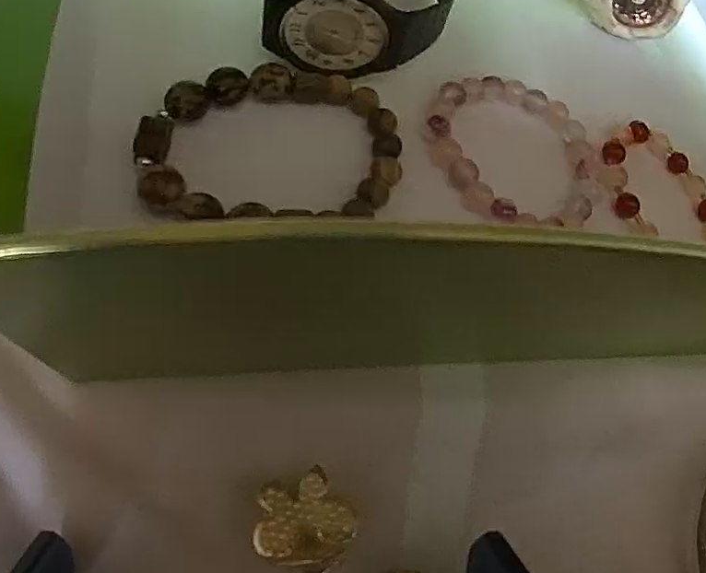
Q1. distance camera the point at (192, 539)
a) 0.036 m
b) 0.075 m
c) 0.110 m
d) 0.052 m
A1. c) 0.110 m

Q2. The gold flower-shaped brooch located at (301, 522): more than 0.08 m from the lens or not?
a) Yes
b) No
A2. a) Yes

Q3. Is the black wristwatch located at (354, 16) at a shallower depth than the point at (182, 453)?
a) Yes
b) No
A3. b) No

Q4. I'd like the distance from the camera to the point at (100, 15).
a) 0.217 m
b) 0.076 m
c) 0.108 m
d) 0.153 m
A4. d) 0.153 m

